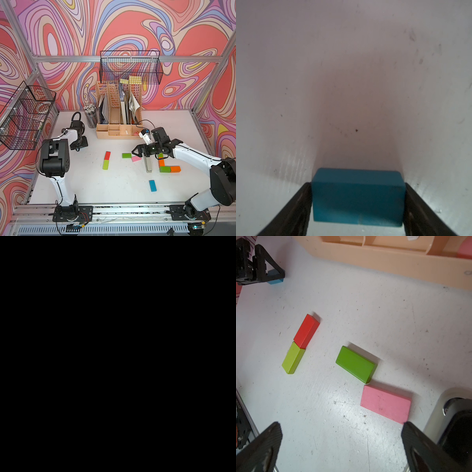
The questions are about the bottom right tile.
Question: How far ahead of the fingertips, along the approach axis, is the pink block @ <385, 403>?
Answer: 6.3 centimetres along the approach axis.

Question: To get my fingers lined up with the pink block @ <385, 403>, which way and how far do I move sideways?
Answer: For the pink block @ <385, 403>: 5.3 centimetres right.

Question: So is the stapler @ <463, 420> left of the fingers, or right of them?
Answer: My answer: right.

